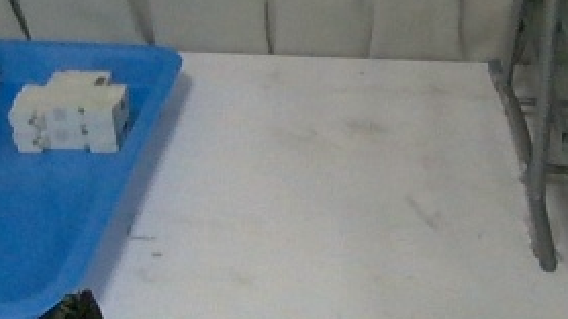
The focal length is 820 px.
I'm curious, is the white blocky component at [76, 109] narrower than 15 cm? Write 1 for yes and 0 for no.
1
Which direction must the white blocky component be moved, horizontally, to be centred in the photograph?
Right
